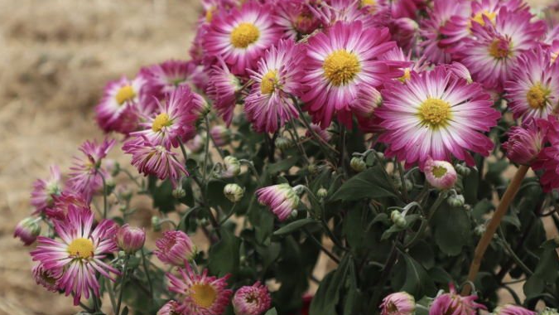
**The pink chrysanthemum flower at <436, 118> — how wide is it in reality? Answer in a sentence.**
From the image, the width of the pink chrysanthemum flower at <436, 118> is estimated at 5.9 centimeters.

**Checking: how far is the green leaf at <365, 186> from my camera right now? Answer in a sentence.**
The green leaf at <365, 186> sits 50.7 centimeters from the camera.

